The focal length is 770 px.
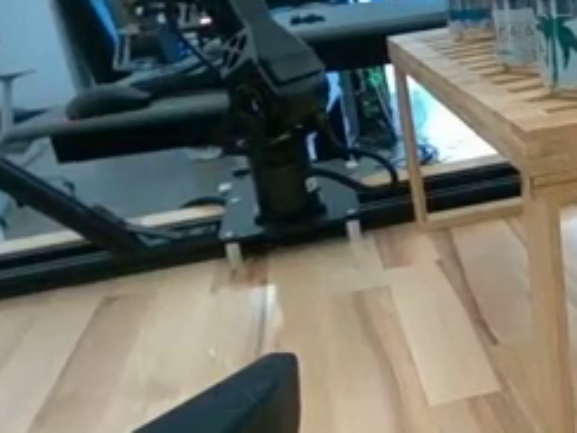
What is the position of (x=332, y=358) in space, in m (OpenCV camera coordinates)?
(0.029, 0.090, 0.489)

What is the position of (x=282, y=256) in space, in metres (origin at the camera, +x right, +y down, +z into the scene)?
(-0.002, 0.035, 0.679)

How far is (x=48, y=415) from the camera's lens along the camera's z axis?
50.4 cm

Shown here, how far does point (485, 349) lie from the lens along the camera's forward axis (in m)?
0.453

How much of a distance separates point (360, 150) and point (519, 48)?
43.8 centimetres

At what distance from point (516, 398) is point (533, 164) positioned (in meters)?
0.182

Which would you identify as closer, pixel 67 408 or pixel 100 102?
pixel 67 408

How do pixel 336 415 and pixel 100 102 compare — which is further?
pixel 100 102

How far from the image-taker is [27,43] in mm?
4827

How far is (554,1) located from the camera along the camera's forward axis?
28.2 centimetres

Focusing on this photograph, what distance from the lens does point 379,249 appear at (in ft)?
2.132

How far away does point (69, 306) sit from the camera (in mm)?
675

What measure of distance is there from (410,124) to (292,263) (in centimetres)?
15.5

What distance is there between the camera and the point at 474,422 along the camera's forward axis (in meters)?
0.386

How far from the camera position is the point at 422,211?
67.4cm

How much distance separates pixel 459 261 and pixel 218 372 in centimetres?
20.7

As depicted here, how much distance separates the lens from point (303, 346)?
0.512 metres

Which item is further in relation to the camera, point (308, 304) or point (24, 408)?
point (308, 304)

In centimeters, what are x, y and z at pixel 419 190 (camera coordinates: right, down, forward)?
(11.7, -2.3, 67.1)

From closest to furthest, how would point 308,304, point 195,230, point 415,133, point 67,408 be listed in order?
point 67,408 < point 308,304 < point 415,133 < point 195,230

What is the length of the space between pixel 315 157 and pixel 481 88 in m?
0.488

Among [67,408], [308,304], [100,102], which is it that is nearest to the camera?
[67,408]

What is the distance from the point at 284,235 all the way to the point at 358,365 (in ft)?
0.764
